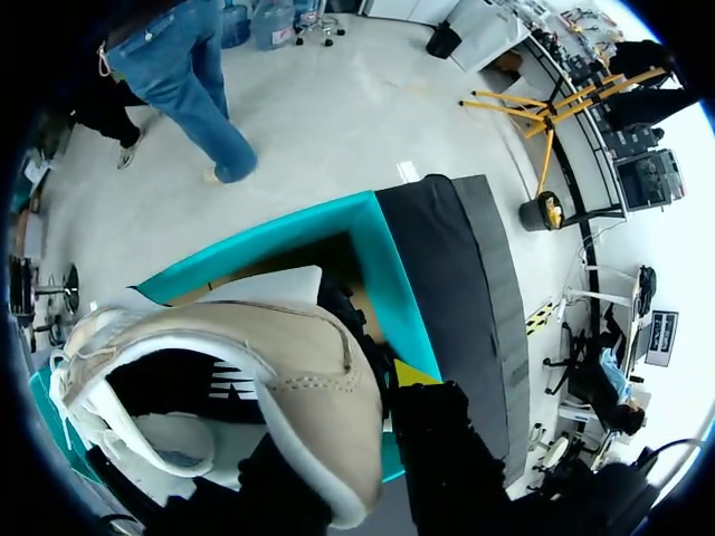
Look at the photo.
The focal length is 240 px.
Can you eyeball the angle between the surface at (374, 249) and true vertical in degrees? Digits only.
1
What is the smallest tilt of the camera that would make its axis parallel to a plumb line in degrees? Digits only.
13
